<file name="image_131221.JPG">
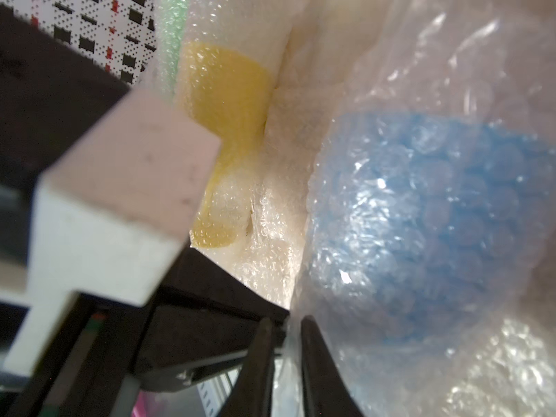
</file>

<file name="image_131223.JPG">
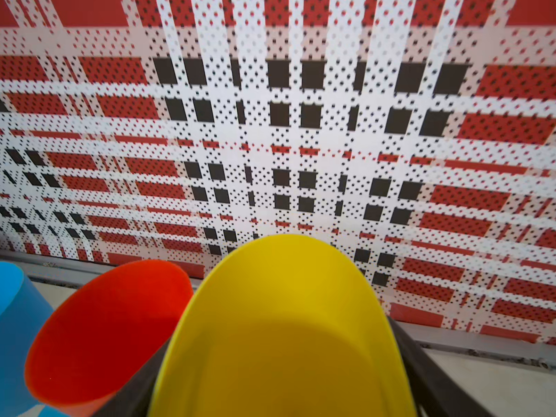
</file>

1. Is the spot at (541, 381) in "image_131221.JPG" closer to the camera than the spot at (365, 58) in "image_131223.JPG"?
yep
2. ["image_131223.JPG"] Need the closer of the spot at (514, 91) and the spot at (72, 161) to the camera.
spot at (514, 91)
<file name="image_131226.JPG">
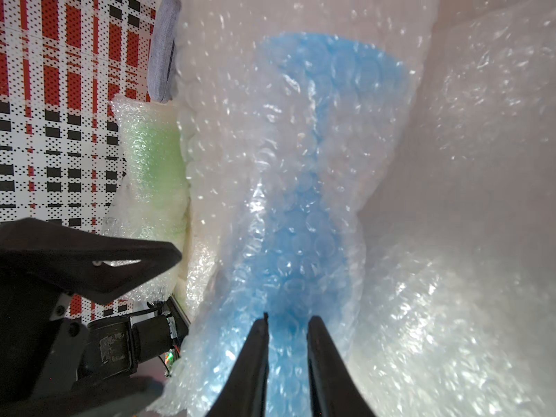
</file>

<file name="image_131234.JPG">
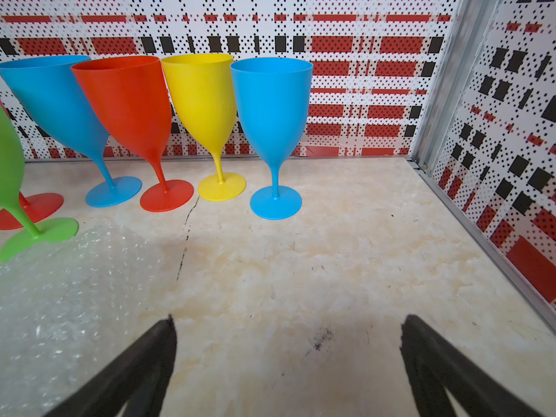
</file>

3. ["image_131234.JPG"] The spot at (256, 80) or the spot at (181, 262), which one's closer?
spot at (256, 80)
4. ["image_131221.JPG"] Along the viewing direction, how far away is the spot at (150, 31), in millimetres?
510
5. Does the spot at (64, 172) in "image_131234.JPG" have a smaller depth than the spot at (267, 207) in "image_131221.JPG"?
nope
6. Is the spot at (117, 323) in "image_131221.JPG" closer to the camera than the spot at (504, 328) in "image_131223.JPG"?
yep
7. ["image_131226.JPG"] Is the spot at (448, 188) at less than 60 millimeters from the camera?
nope
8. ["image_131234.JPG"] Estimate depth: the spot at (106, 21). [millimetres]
372
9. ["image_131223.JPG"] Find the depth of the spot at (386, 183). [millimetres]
235
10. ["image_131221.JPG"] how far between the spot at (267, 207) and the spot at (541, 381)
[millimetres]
208
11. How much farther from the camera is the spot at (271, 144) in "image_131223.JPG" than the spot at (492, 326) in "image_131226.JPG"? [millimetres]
120
